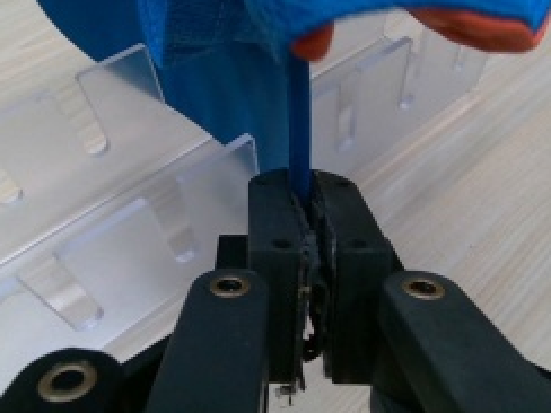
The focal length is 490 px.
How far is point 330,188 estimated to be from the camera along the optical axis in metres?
0.105

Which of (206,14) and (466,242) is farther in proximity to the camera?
(466,242)

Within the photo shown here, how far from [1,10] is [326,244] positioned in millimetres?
323

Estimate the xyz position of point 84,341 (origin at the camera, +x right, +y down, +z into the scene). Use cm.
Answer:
(-6.3, 4.5, 16.1)

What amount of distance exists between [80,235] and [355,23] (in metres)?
0.206

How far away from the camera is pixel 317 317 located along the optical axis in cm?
8.9

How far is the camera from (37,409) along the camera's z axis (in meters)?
0.053

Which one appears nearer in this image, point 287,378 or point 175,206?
point 287,378

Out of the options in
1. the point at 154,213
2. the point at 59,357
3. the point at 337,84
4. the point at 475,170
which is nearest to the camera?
the point at 59,357

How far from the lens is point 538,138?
244 millimetres

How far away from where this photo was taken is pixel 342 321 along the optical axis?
83 millimetres

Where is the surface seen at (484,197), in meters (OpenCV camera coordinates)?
(0.093, -0.004, 0.222)

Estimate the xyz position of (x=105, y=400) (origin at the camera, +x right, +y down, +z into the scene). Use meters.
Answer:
(-0.019, 0.022, 0.055)

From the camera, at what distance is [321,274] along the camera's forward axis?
0.089m

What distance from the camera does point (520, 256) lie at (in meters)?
0.204

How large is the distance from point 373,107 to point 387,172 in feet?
0.131

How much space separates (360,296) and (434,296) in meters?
0.013

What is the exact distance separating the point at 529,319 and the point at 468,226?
0.043 metres

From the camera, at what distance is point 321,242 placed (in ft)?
0.303

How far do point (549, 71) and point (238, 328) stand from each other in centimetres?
28.1

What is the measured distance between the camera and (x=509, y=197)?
0.222 meters

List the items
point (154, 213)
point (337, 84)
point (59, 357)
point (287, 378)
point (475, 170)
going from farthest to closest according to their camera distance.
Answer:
point (475, 170), point (337, 84), point (154, 213), point (287, 378), point (59, 357)

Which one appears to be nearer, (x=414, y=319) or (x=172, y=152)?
(x=414, y=319)
